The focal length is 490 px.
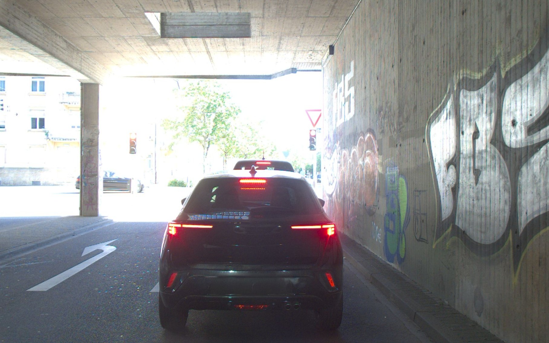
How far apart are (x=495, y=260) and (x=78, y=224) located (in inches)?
441

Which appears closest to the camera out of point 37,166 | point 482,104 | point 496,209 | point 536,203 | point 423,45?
point 536,203

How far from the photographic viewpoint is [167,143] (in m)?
63.9

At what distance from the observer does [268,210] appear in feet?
14.5

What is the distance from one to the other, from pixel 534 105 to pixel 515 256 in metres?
1.23

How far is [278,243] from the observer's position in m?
4.23

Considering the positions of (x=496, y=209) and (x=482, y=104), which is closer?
(x=496, y=209)

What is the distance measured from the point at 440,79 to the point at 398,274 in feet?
9.03

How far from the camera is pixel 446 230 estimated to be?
5.67 meters

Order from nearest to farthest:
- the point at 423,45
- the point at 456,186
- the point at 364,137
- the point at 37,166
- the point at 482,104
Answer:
the point at 482,104 → the point at 456,186 → the point at 423,45 → the point at 364,137 → the point at 37,166

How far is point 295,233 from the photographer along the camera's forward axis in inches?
170

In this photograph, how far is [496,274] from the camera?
450 cm

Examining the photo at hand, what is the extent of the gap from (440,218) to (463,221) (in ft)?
2.20

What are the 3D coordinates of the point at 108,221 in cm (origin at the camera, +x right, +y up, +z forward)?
(-486, -139, 1425)

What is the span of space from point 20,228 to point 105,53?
5161mm

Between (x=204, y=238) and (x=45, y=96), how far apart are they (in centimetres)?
4835

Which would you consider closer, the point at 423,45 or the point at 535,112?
the point at 535,112

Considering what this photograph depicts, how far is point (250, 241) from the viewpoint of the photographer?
429cm

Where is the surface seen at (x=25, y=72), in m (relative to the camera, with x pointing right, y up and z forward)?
(-8.54, 3.25, 16.73)

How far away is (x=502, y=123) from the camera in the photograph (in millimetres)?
4384

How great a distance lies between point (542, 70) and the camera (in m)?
3.79

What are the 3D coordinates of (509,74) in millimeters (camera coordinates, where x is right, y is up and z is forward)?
(2059, 809, 4255)

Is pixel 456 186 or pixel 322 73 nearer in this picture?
pixel 456 186
